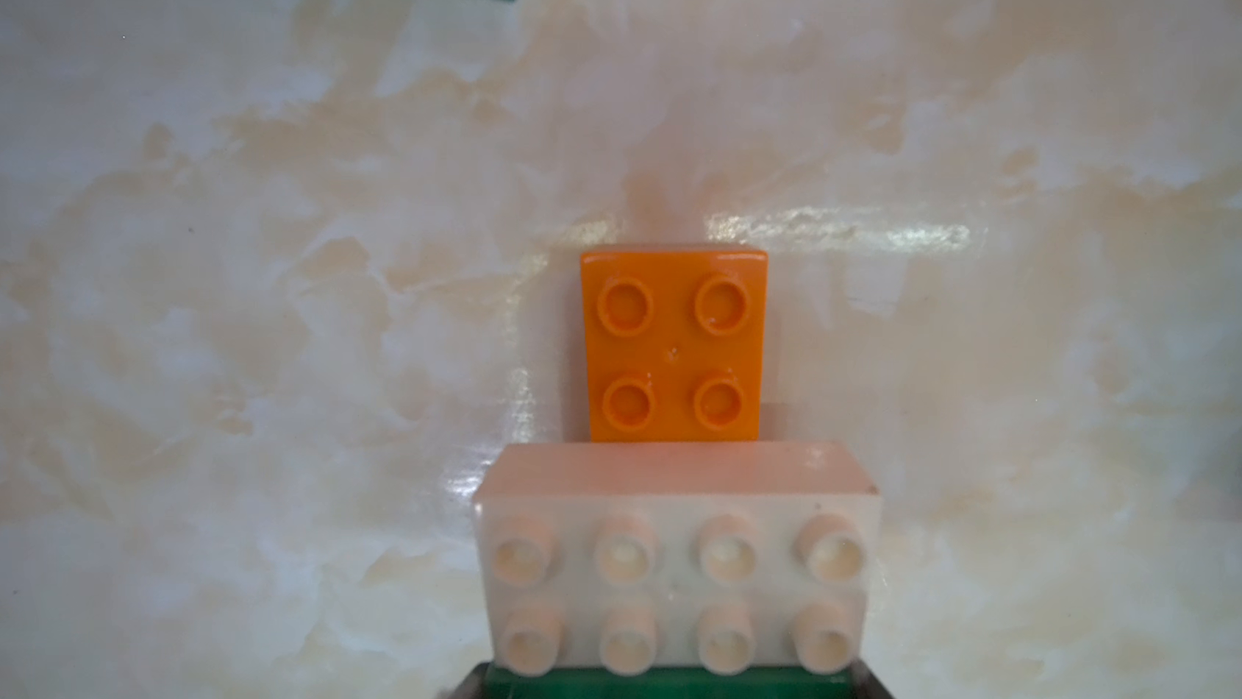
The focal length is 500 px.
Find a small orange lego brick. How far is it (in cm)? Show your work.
Pixel: (676, 307)
Endpoints: (586, 344), (762, 344)
Size in the image = 762 - 586 = 176 px
True size ~ 3.0 cm
Distance = focal length * true size / size in the image = 500 * 3.0 / 176 = 8.5 cm
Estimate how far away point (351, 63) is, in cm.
9.1
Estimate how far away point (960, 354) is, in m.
0.109
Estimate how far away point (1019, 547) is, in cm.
12.4
